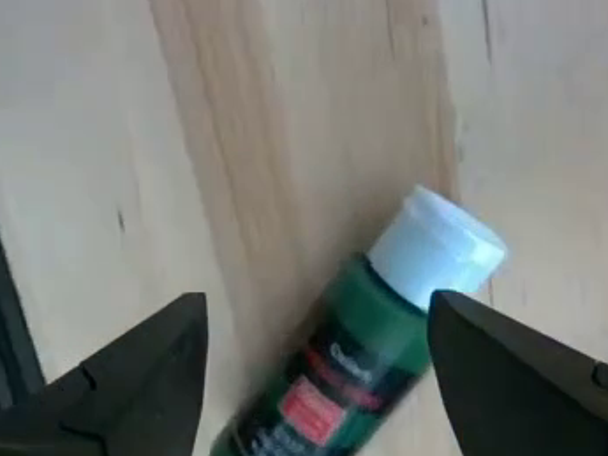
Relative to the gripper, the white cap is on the right.
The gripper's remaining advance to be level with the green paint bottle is 2.2cm.
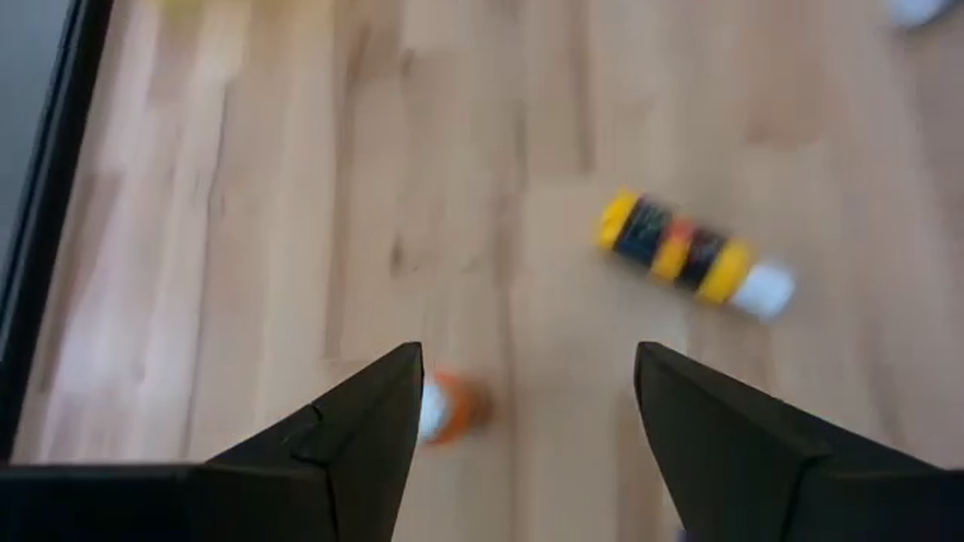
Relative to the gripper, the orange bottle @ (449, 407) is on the left.
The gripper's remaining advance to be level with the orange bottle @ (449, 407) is 7.8cm.
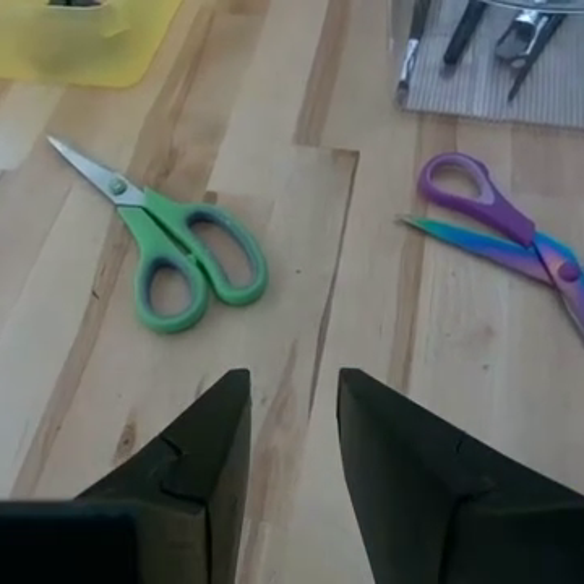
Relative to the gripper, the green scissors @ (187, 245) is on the left.
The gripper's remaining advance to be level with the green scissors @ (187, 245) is 18.8cm.
